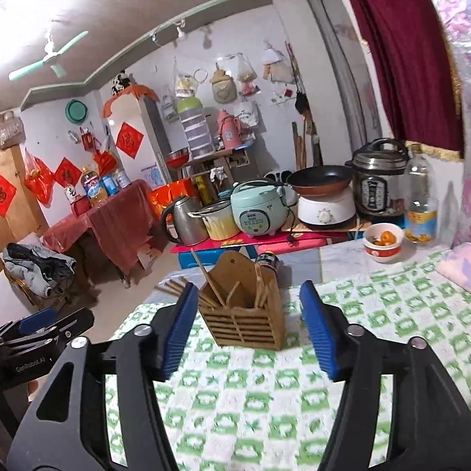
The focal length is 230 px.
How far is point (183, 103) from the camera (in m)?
1.802
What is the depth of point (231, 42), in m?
1.688
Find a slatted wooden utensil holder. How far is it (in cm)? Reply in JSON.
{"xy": [235, 323], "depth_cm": 38.8}
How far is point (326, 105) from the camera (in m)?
1.740
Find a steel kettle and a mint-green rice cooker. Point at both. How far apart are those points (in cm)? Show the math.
Steel kettle: at (190, 230), depth ≈ 100.2 cm
Mint-green rice cooker: at (260, 209), depth ≈ 81.9 cm
Difference across the image ≈ 31.5 cm
Depth difference = 100.2 - 81.9 = 18.3 cm
Straight-line distance = √(difference across the image² + depth difference²) = √(31.5² + 18.3²) = 36.4 cm
